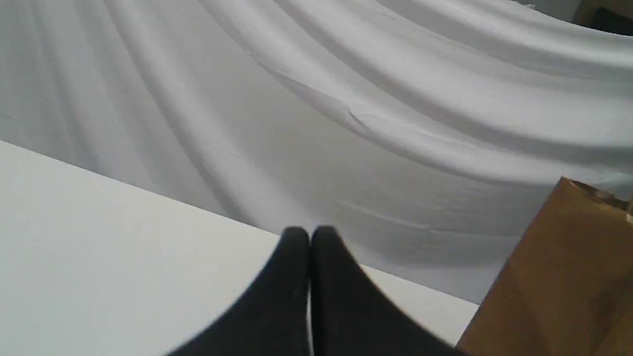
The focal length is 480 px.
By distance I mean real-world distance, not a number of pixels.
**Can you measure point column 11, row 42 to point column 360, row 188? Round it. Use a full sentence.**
The estimated distance from point column 360, row 188 to point column 11, row 42 is 0.9 meters.

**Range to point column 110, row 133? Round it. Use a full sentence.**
From the viewpoint of this photo, point column 110, row 133 is 1.2 meters away.

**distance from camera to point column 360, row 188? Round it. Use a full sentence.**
The image puts point column 360, row 188 at a depth of 1.3 meters.

